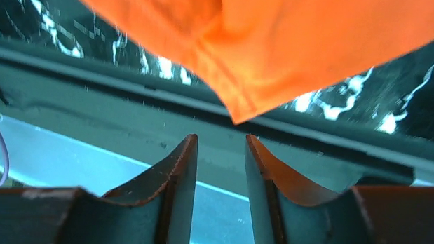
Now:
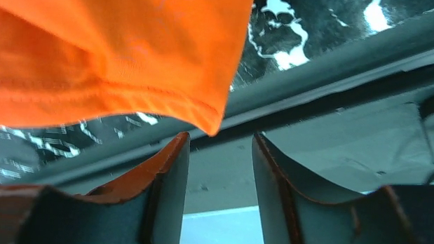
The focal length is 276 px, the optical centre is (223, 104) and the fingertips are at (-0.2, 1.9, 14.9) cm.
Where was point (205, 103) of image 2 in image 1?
[252, 101]
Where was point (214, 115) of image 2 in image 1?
[251, 112]
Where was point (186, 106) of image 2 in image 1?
[233, 92]
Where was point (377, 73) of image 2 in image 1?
[351, 145]
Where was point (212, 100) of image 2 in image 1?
[259, 103]
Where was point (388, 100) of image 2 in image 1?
[346, 164]
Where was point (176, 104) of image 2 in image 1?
[227, 86]
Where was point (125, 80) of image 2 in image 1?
[213, 49]
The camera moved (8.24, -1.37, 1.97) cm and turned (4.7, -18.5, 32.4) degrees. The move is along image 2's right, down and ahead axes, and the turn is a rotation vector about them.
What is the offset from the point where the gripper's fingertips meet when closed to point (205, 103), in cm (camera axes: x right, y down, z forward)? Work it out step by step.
Same point in image 1: (252, 101)
Lens distortion: small
Corrected for the turn = (252, 101) rotated by (-4.7, 18.5, -32.4) degrees = (343, 81)
Shift in x = 343 − 205 = 138 px
Pixels from centre = 343 − 223 = 120 px
Depth = (focal length × move right − pixels from centre × move ahead) ÷ shift = (276 × 8.24 − 120 × 1.97) ÷ 138 = (2274.24 − 236.4) ÷ 138 = 2037.84 ÷ 138 = 14.8 cm
Right of the camera = (x − centre x) × depth ÷ focal length = (205 − 223) × 14.8 ÷ 276 = -1.0 cm
Down from the camera = (y − centre y) × depth ÷ focal length = (103 − 104) × 14.8 ÷ 276 = -0.1 cm
From the fingertips = (right, down, depth) − fingertips = (-1.0, -0.1, 14.8) − (-0.2, 1.9, 14.9) = (-0.8, -2.0, -0.1) cm
Between the fingers? maybe
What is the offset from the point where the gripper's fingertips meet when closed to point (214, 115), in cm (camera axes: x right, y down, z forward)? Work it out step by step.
Same point in image 1: (251, 112)
Lens distortion: small
Corrected for the turn = (251, 112) rotated by (-4.7, 18.5, -32.4) degrees = (349, 91)
Shift in x = 349 − 214 = 135 px
Pixels from centre = 349 − 223 = 126 px
Depth = (focal length × move right − pixels from centre × move ahead) ÷ shift = (276 × 8.24 − 126 × 1.97) ÷ 135 = (2274.24 − 248.22) ÷ 135 = 2026.02 ÷ 135 = 15.0 cm
Right of the camera = (x − centre x) × depth ÷ focal length = (214 − 223) × 15.0 ÷ 276 = -0.5 cm
Down from the camera = (y − centre y) × depth ÷ focal length = (115 − 104) × 15.0 ÷ 276 = 0.6 cm
From the fingertips = (right, down, depth) − fingertips = (-0.5, 0.6, 15.0) − (-0.2, 1.9, 14.9) = (-0.3, -1.3, 0.1) cm
Between the fingers? maybe
